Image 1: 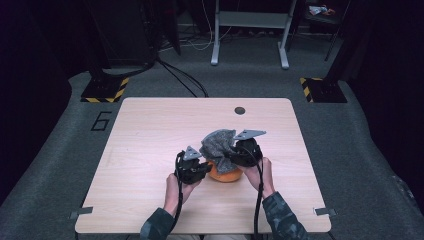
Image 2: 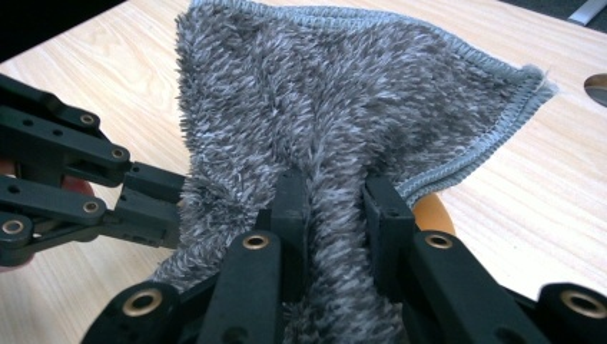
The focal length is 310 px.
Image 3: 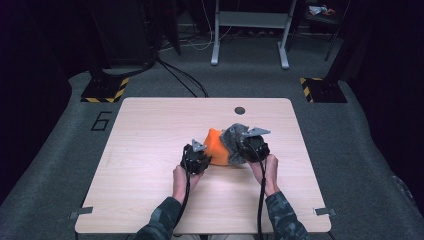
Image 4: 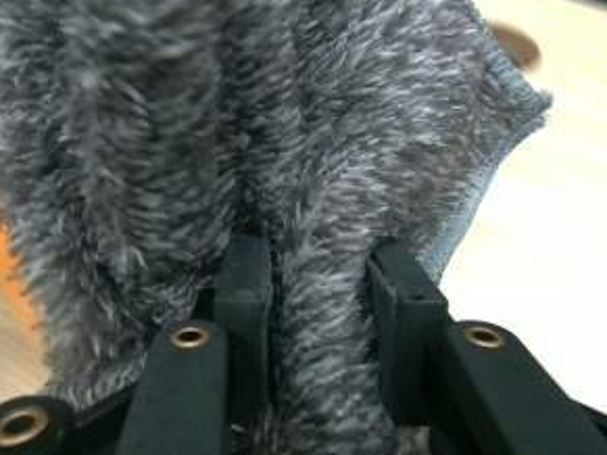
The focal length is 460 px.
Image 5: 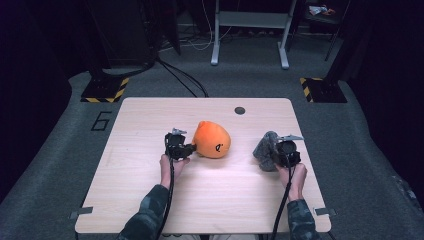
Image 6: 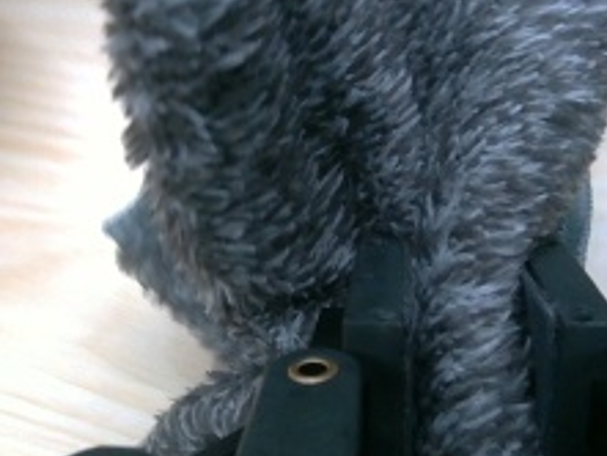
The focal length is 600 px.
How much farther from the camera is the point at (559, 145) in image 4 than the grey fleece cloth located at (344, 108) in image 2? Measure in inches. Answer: 6.5in
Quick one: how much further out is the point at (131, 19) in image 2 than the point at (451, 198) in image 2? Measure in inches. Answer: 7.0in
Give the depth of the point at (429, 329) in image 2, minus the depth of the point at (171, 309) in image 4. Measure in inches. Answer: -1.2in
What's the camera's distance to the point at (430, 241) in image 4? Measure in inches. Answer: 4.6in
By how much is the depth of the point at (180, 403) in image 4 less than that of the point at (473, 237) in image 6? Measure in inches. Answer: 1.2in
